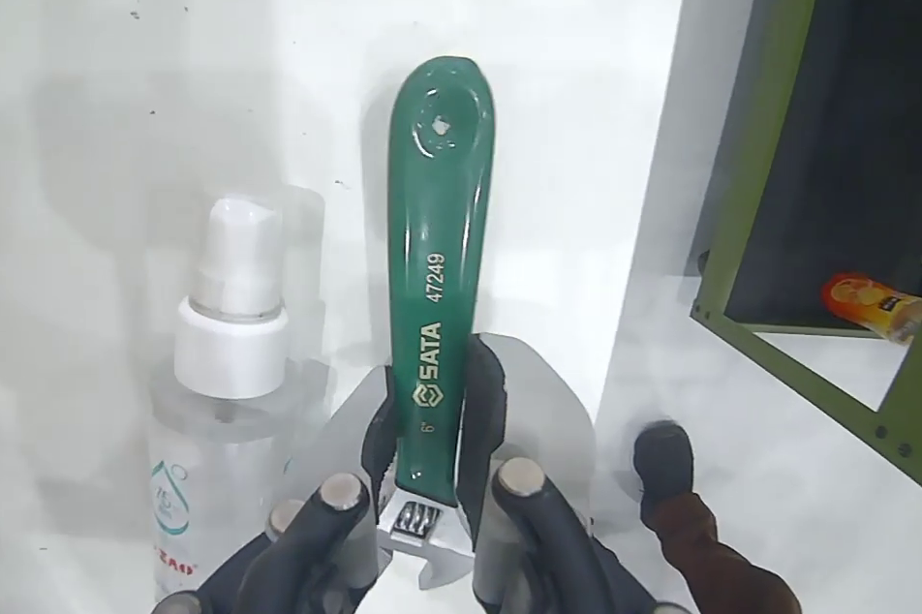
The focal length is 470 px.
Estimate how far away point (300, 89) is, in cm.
10.9
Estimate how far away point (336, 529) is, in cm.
8.0
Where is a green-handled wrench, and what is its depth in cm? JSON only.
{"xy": [444, 107], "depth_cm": 9.7}
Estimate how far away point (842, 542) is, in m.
1.041
